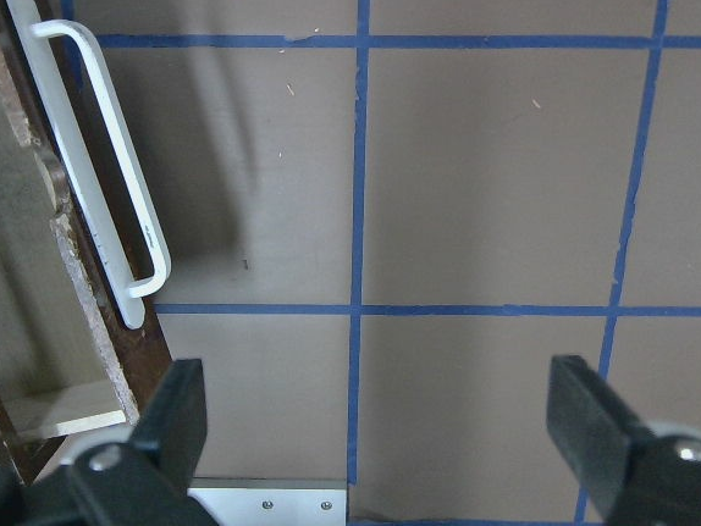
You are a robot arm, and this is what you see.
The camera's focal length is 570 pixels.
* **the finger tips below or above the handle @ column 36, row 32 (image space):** below
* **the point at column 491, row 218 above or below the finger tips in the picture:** above
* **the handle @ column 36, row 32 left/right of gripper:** left
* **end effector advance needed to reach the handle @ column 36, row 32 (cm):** 17.6
